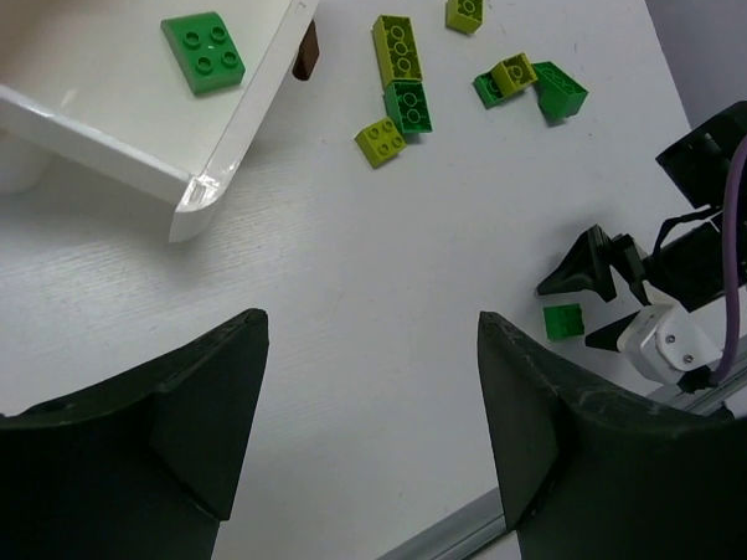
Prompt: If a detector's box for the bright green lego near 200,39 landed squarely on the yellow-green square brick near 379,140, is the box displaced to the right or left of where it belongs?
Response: right

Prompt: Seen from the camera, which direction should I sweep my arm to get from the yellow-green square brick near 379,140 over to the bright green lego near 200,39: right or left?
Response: left

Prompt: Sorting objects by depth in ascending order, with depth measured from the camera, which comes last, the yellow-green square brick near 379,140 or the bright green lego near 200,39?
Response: the yellow-green square brick

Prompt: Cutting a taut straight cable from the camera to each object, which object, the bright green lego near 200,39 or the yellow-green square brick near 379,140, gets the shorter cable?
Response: the bright green lego

